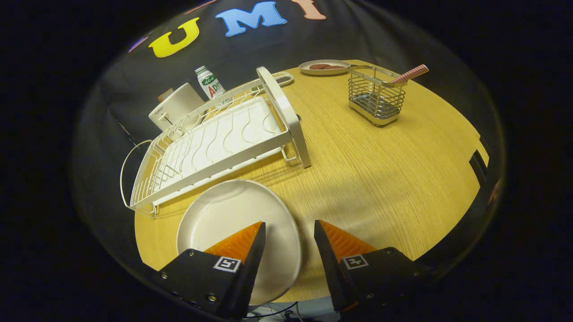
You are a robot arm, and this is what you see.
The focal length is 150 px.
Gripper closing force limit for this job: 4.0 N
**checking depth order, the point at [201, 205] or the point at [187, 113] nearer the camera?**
point at [201, 205]

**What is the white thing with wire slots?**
It is a dish drying rack.

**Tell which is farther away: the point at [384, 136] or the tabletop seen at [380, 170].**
point at [384, 136]

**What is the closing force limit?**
4.0 N

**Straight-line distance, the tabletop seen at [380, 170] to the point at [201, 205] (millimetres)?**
258

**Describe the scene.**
A gripper with two orange-and-black fingers is held over a light wooden table, with a pale plate close to it. A white dish rack stands beyond the plate, with a bottle and a pale container behind it, and a wire basket and a small dish are further off. Colourful letters hang on a dark backdrop.

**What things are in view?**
Dish rack, plates, wire basket, bottle, table, gripper fingers, wall letters.

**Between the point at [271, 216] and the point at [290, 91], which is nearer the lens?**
point at [271, 216]

